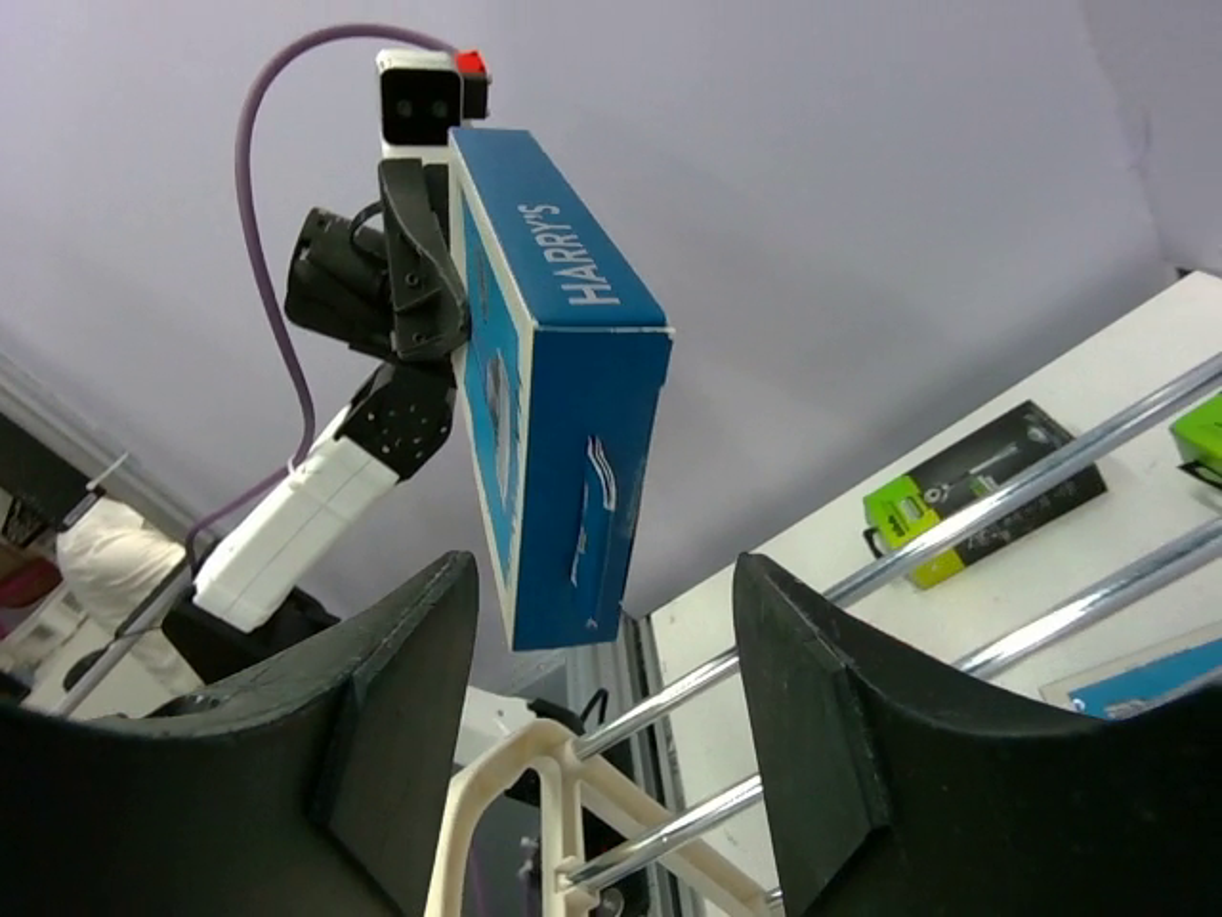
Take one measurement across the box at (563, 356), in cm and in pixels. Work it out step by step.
Physical size ≈ 16.5 cm
Edges: (554, 168), (579, 645)
Size in pixels = √((579 - 554)² + (645 - 168)²) = 478 px
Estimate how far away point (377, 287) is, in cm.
45.5
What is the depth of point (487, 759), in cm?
27.8
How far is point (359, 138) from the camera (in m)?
0.69
